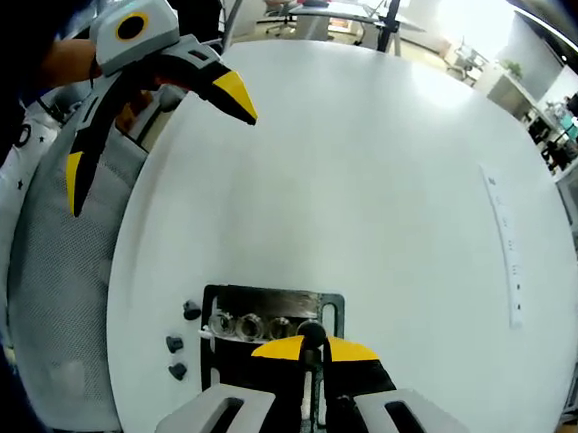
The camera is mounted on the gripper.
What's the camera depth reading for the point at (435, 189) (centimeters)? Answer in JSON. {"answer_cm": 24.6}
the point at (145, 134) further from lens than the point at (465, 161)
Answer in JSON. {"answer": true}
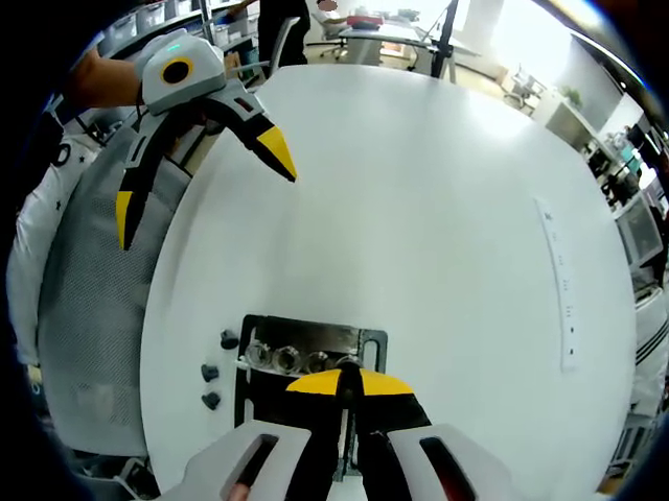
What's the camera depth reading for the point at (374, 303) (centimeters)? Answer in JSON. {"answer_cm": 21.1}
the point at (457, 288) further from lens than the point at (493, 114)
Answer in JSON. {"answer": false}
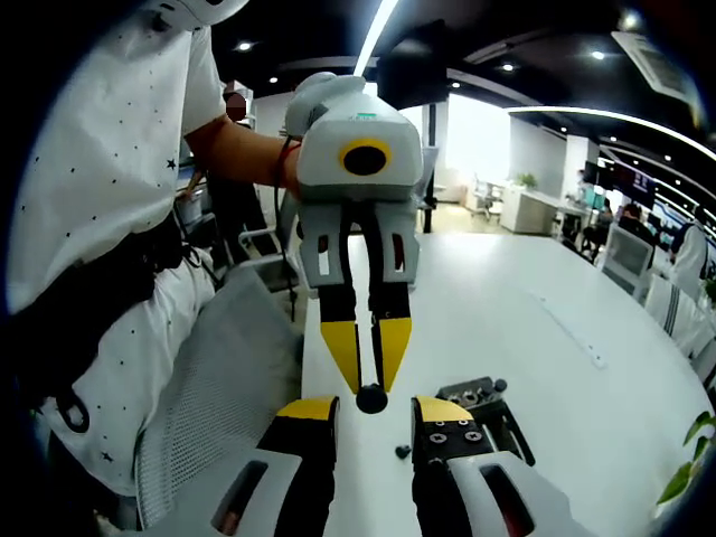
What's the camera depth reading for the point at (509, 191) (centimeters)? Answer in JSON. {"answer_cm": 346.4}
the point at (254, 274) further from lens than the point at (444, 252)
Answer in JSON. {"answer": false}
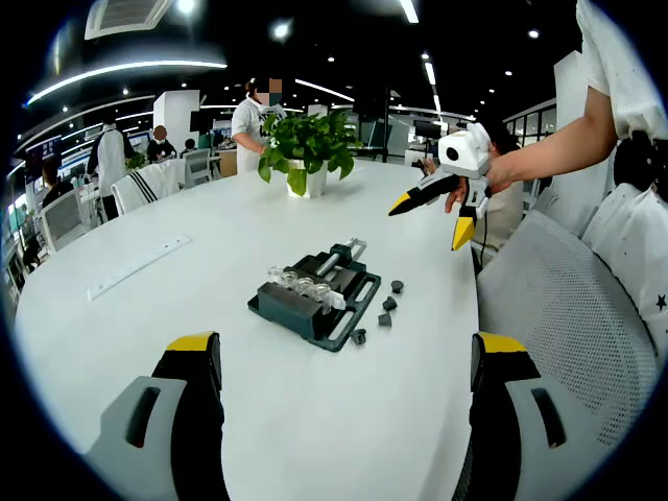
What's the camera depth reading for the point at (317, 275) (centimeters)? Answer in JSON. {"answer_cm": 27.5}
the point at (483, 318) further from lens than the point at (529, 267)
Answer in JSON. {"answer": true}
